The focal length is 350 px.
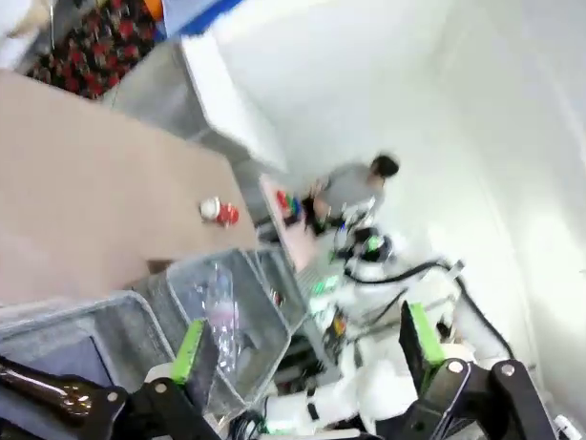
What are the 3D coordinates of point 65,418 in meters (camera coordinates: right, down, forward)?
(-0.213, 0.184, 0.234)

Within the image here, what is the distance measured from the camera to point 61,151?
0.41m

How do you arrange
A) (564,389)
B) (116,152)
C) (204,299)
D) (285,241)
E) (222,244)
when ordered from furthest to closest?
(564,389) → (285,241) → (222,244) → (204,299) → (116,152)

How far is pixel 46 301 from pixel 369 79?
3.66 m

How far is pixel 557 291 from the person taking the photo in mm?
2387

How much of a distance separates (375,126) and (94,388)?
3688mm

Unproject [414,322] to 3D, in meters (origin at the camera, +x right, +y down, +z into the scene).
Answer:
(0.046, 0.039, 0.123)

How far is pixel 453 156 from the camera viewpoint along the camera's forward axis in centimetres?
333.2

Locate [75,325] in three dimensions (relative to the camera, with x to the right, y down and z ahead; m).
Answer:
(-0.243, 0.117, 0.321)

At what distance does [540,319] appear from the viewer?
2758 mm

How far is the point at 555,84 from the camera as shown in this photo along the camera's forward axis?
1705 mm

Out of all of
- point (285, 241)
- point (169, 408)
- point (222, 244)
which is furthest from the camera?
point (285, 241)

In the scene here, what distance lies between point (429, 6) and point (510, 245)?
2464 mm

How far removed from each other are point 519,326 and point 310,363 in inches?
100.03

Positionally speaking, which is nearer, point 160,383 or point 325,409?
point 160,383

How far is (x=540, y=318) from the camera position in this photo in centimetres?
275.2

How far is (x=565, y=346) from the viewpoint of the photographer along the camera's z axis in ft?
7.72

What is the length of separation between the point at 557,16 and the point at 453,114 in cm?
196.4

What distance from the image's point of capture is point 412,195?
3.47 meters

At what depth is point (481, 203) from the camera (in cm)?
322.5

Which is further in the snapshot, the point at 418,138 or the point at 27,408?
the point at 418,138

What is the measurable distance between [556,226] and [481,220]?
1.01 meters

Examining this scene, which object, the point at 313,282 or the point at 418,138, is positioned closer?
the point at 313,282
